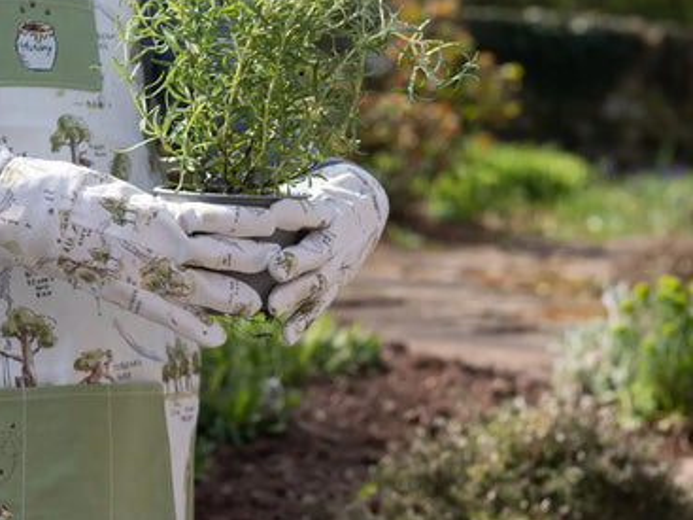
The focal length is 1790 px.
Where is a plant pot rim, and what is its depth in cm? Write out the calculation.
Pixel: (223, 197)
Endpoints: (153, 191), (304, 197)
Span in pixels = √((304 - 153)² + (197 - 191)²) = 151 px
Physical span ≈ 12.7 cm
Depth = focal length · physical span / span in pixels = 1790 · 12.7 / 151 = 150.5 cm
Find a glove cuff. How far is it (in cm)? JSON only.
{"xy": [29, 210], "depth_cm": 145.0}
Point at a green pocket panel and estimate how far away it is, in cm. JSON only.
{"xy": [29, 40], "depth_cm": 168.3}
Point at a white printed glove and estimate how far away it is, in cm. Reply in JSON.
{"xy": [129, 244], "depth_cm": 145.1}
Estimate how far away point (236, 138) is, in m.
1.559
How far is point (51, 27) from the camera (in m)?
1.695
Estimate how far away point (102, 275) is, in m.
1.472
